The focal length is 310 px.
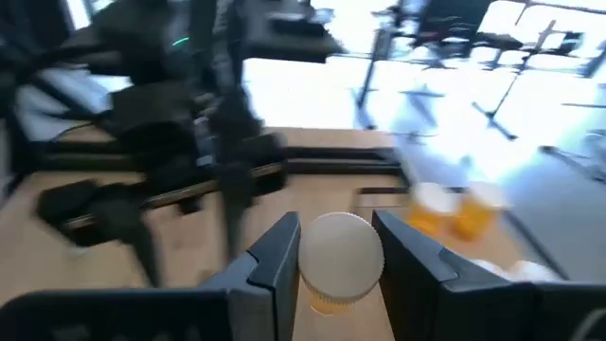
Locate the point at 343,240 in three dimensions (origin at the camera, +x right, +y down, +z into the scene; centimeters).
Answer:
(1.0, 2.0, 8.8)

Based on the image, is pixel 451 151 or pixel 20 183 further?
pixel 451 151

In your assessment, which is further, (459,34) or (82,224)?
(459,34)

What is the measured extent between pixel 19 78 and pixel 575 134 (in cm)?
396.1

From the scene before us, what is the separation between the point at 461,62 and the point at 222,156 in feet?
12.419

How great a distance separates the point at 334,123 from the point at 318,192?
1966 millimetres

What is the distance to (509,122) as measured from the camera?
9.832ft

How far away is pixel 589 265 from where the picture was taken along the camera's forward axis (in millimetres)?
1724

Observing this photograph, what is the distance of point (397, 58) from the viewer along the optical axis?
11.872 feet

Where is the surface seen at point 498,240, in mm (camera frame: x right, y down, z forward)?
(238, 86, 383)

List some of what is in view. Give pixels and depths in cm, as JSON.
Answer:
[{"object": "orange white-capped bottle", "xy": [340, 260], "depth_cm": 8.5}]

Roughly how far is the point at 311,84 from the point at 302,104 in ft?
1.400

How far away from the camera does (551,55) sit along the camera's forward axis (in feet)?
7.851

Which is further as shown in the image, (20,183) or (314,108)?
(314,108)

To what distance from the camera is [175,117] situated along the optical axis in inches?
7.45

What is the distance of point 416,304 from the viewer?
7.0 centimetres

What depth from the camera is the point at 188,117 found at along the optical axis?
0.663ft

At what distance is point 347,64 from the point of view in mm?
3459
